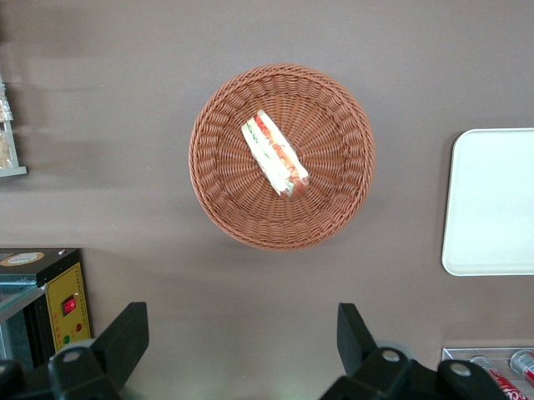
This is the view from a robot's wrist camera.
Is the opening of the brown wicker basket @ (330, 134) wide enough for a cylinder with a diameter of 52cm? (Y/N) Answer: N
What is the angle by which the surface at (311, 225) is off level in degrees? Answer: 56
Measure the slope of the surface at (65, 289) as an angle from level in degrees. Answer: 88
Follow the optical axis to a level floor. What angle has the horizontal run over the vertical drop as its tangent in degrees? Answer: 11
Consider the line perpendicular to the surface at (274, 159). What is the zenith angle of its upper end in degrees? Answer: 41
